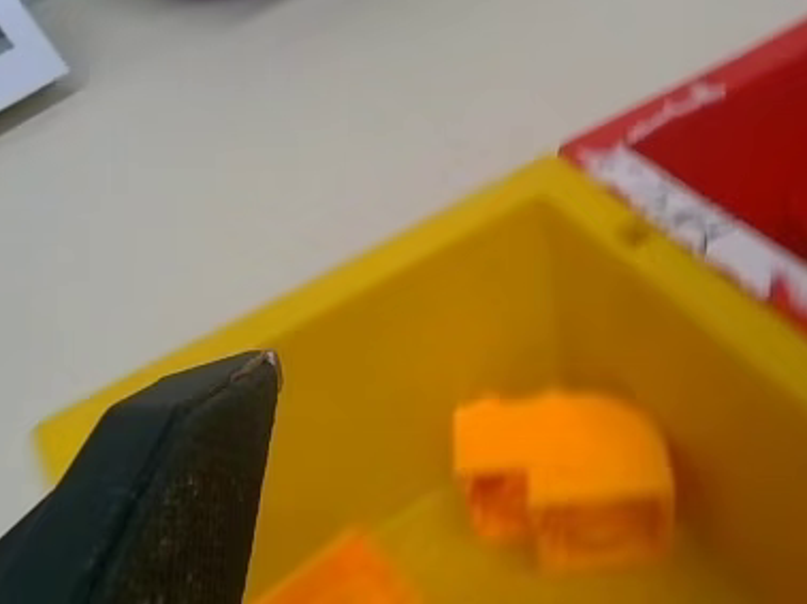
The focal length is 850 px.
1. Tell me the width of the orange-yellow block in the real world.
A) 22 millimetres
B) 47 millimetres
B) 47 millimetres
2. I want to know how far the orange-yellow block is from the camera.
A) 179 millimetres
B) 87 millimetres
A) 179 millimetres
